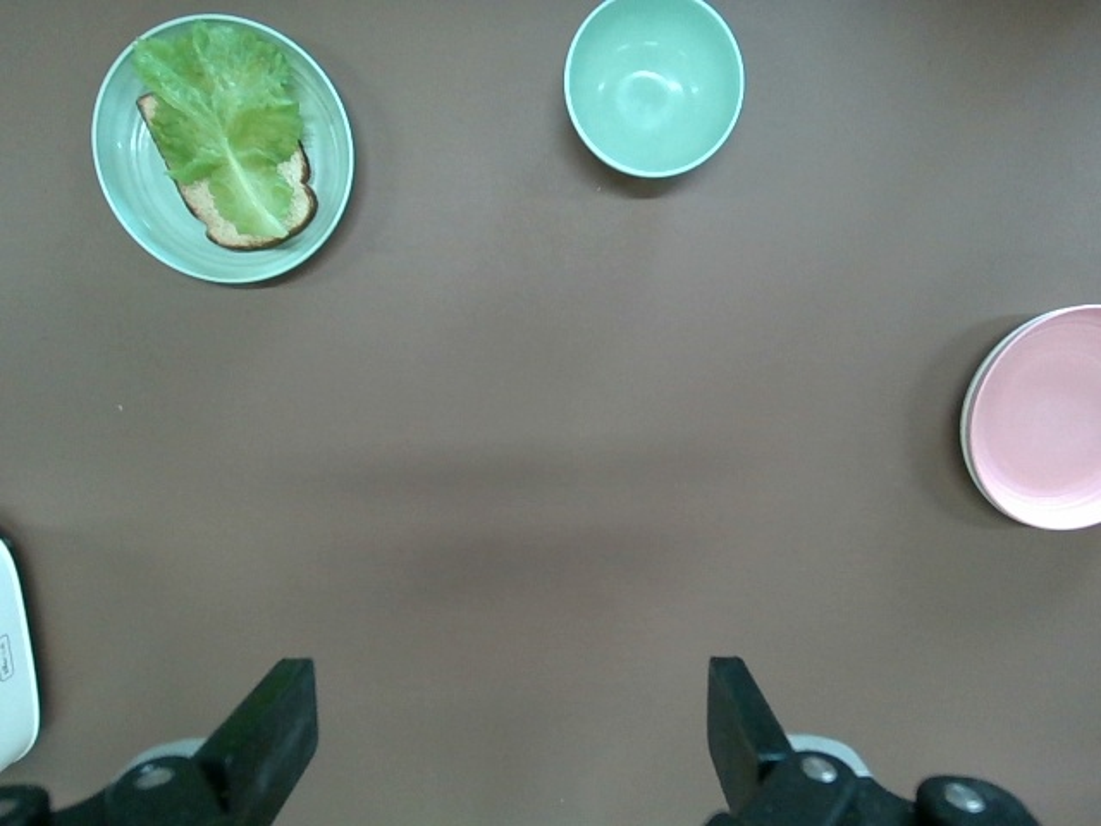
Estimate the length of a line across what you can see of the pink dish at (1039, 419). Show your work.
Real span ≈ 17.9 cm
Opposite edges: (1029, 320), (1029, 525)
Span in the image = 525 − 320 = 205 px
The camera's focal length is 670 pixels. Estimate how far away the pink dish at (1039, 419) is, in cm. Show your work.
Distance = focal length × real span / span in the image = 670 × 17.9 / 205 = 58.5 cm
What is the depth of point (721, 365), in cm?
58.0
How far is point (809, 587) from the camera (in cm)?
61.4
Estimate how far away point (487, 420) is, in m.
0.580
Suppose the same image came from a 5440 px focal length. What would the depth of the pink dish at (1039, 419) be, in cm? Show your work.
Distance = focal length × real span / span in the image = 5440 × 17.9 / 205 = 475.0 cm
